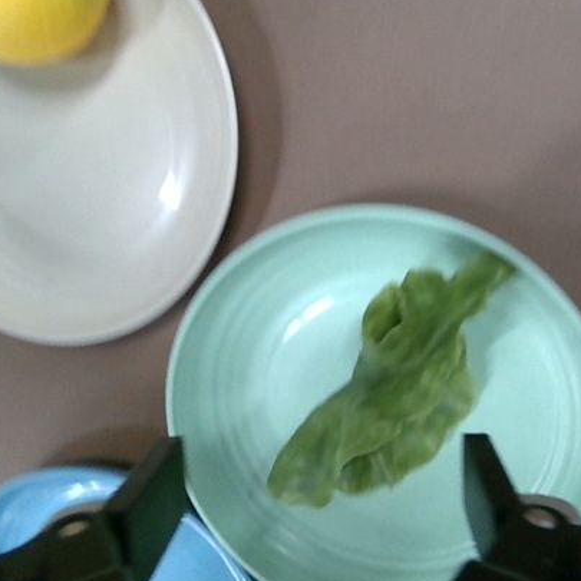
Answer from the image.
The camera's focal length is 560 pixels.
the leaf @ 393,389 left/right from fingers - Right by 2.6 centimeters
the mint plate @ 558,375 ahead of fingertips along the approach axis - 8.3 centimeters
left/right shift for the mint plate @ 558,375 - Right by 10.0 centimeters
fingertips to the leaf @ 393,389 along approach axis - 7.4 centimeters
